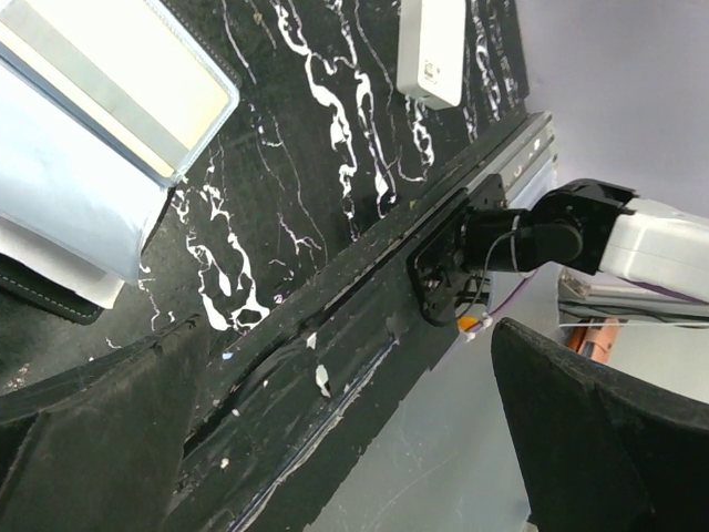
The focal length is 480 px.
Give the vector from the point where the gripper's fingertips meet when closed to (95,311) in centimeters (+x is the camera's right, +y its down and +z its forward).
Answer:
(-11.7, 0.2, 6.9)

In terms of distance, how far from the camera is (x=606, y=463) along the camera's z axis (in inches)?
3.26

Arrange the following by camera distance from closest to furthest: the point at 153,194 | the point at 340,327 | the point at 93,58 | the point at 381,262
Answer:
the point at 93,58 → the point at 153,194 → the point at 340,327 → the point at 381,262

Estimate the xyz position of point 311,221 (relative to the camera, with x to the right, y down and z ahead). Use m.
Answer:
(-0.029, -0.031, 0.330)

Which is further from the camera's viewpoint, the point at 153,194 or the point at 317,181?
the point at 317,181

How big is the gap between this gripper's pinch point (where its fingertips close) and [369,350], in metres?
0.24

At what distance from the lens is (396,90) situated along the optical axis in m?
0.40

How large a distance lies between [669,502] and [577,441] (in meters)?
0.03

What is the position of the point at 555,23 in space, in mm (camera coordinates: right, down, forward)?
(251, -301, 593)

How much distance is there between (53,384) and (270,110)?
0.24 m

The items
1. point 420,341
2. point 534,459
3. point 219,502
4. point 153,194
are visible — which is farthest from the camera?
point 420,341

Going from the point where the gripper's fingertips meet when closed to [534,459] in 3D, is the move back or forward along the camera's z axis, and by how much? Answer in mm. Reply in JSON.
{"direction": "back", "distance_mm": 33}

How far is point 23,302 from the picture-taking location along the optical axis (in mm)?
201

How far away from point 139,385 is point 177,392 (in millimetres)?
24

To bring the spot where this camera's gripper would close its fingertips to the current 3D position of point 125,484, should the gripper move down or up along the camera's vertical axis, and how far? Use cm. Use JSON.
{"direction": "down", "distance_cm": 2.6}

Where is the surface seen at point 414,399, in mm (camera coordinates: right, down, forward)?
(56, 123, 441)

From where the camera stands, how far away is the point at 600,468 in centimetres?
8.5

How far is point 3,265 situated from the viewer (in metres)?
0.19

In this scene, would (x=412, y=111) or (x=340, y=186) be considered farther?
(x=412, y=111)

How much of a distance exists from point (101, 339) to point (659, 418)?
0.747 ft

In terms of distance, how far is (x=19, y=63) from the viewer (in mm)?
183

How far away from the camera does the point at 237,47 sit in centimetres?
27.8

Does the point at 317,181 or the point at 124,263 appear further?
the point at 317,181

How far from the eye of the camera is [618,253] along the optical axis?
379 millimetres

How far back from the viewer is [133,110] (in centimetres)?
21.3

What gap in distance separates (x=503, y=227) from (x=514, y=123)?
0.22 meters

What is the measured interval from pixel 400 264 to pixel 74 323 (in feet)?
0.86
